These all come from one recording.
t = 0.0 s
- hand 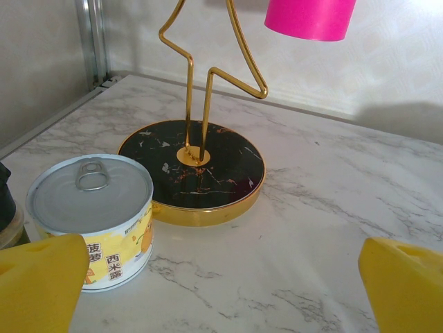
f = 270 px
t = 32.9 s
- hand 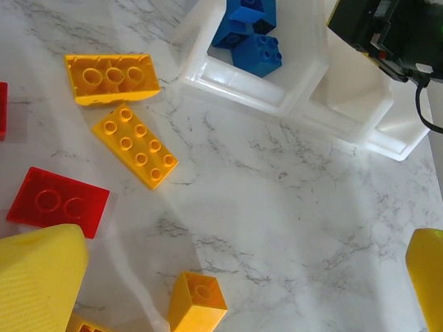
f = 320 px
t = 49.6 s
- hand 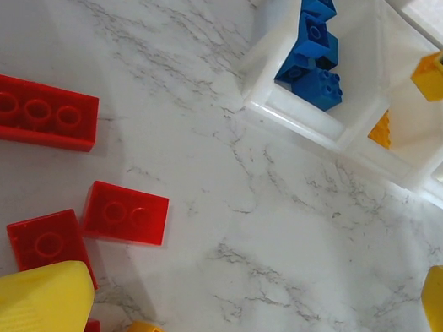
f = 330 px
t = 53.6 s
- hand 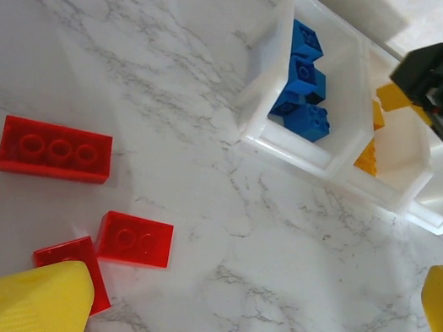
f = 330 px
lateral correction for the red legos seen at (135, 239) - Left.
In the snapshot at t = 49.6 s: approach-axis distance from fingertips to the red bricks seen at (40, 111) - 11.5 centimeters.
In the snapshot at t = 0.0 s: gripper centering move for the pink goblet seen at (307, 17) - Right 7.5 centimeters, up 6.9 centimeters.
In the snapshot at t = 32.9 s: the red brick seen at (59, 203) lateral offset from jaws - Left 11.4 centimeters.
